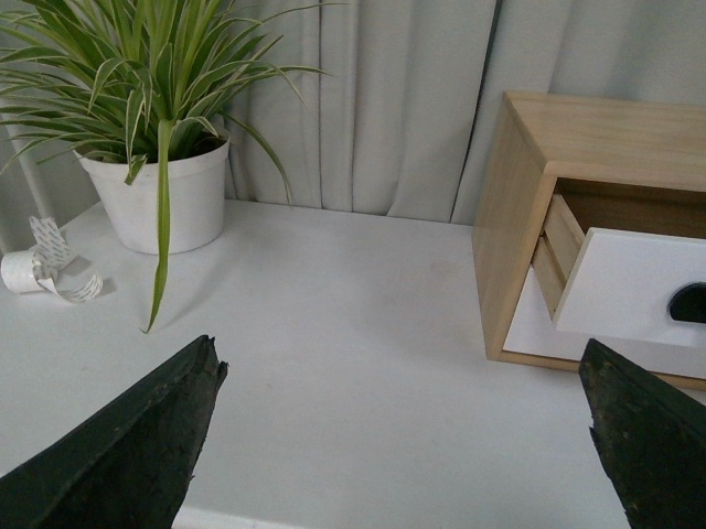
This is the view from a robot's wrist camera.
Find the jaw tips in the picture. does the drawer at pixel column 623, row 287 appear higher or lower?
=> In the picture, the drawer at pixel column 623, row 287 appears higher than the jaw tips.
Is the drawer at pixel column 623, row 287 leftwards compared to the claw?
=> no
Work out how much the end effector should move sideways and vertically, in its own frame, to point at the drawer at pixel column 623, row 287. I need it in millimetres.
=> Go 162 mm right and 78 mm down.
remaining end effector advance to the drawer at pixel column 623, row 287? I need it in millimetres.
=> It's 156 mm.
